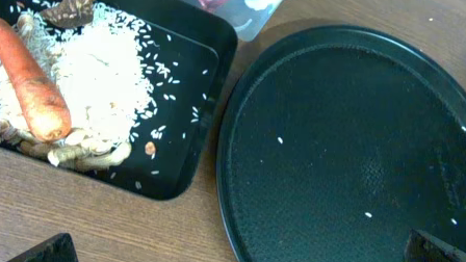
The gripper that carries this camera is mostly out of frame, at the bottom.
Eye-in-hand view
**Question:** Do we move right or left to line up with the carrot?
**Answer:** left

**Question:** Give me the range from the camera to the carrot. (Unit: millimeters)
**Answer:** 263

